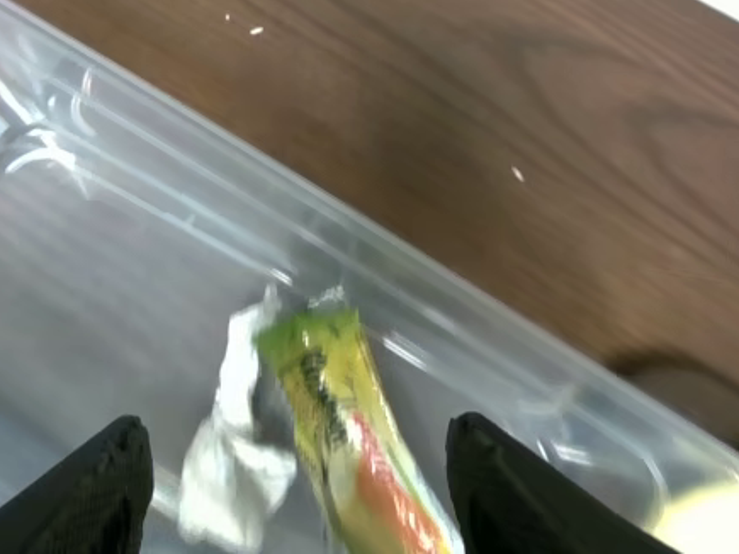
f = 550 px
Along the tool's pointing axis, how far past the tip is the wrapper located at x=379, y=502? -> approx. 85 mm
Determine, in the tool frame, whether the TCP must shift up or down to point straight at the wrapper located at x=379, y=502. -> down
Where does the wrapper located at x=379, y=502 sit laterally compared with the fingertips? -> 35 mm right
